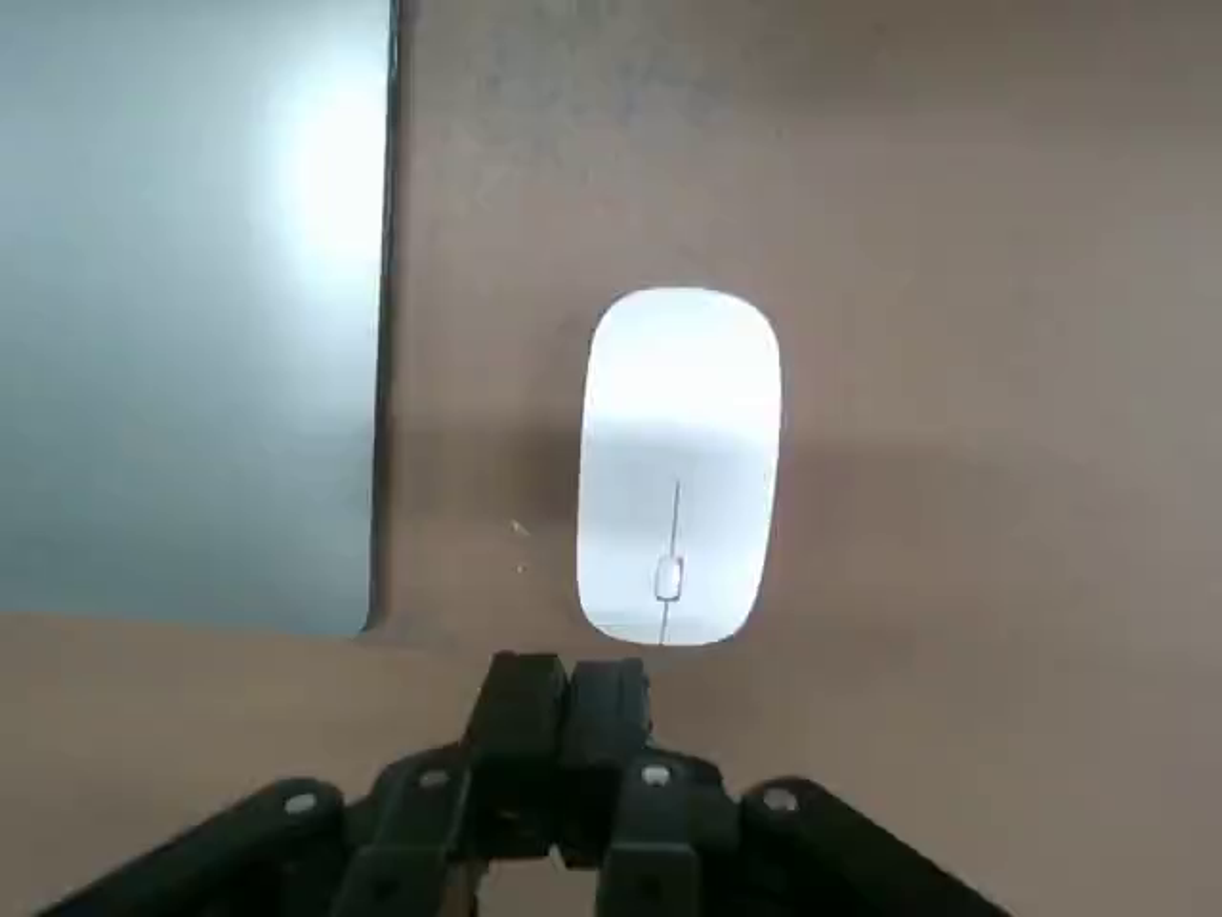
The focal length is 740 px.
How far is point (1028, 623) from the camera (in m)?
0.247
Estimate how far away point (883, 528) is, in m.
0.240
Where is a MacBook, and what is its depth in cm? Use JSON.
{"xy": [191, 306], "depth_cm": 21.9}
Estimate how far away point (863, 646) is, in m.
0.247
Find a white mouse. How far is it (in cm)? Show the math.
Position in the image: (678, 463)
Endpoints: (668, 646), (688, 289)
Span in the image = sqrt((688 - 668)^2 + (646 - 289)^2) = 358 px
Physical span ≈ 11.1 cm
Distance = focal length * physical span / span in the image = 740 * 11.1 / 358 = 22.9 cm
